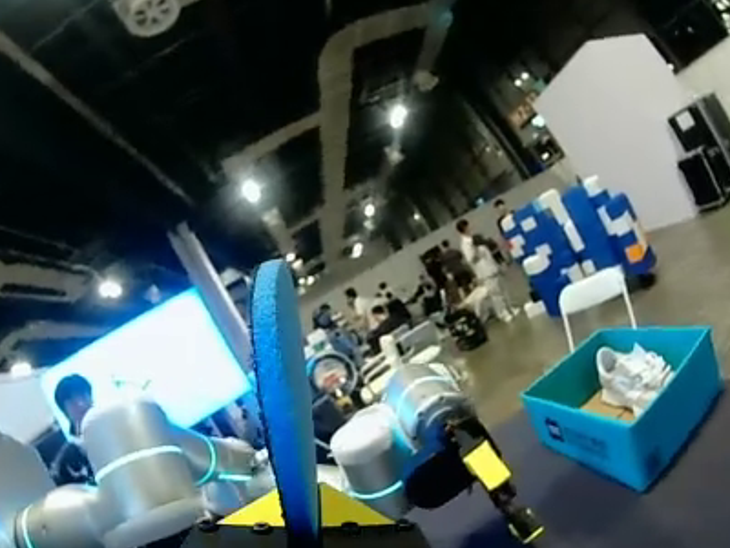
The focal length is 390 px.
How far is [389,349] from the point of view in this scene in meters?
3.286

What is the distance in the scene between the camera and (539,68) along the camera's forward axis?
550.8 centimetres

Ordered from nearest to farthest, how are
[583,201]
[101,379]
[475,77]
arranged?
[101,379]
[583,201]
[475,77]

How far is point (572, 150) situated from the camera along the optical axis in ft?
17.668

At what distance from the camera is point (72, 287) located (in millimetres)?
4807

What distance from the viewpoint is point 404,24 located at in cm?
507.9

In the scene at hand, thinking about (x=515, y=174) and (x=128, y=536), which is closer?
(x=128, y=536)

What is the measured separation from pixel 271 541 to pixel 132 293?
22.476 feet

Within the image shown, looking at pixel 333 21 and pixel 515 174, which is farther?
pixel 515 174

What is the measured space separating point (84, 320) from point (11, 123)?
3686 mm

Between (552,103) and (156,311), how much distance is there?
6.310 m

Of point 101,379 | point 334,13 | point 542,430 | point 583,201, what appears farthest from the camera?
point 334,13

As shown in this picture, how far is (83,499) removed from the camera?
0.305 metres

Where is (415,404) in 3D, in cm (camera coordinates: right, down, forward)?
(7.0, 17.2, 49.2)

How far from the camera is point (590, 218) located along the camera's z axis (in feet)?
11.530

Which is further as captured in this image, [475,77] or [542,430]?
[475,77]

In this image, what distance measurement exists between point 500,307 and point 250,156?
449.5cm

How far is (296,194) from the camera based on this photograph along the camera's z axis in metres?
7.252

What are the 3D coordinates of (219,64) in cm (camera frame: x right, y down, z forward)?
(-168.1, -274.4, 412.9)

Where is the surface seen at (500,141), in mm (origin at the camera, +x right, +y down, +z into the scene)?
(2646, -2607, 6816)

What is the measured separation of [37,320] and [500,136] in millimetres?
8759

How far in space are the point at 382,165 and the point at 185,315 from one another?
6.607m

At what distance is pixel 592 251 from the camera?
3609mm
